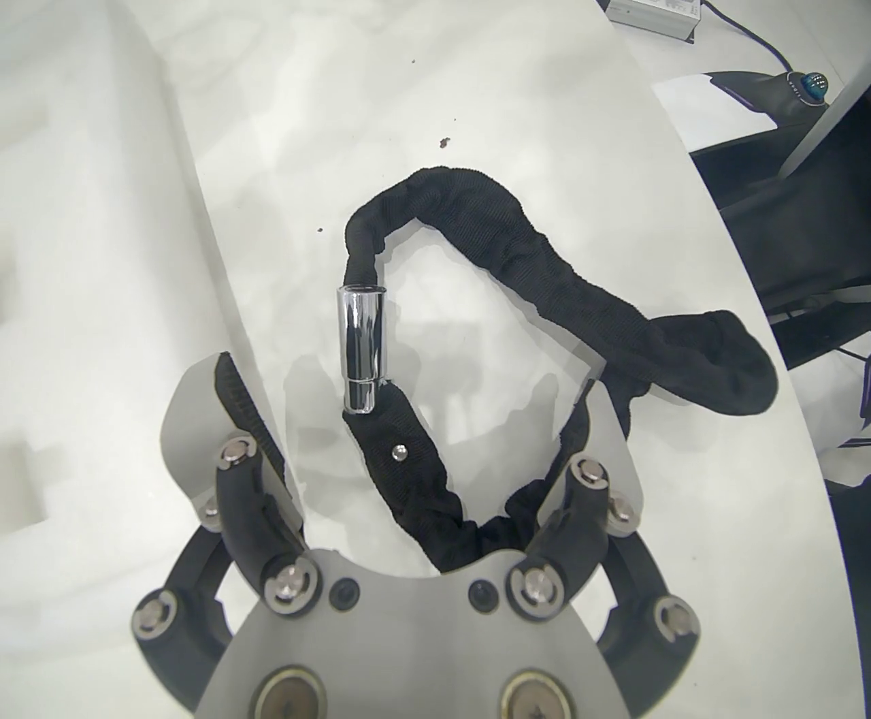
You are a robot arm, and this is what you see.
[request] Splitting the picture with one vertical line so the chrome cylinder located at (362,353) and the black fabric sleeve located at (546,284) land on different sides, which side gets the black fabric sleeve located at (546,284): left or right?
[reply] right
[request] Asked which side of the chrome cylinder located at (362,353) the black fabric sleeve located at (546,284) is on, which answer would be the truth, right or left?
[reply] right
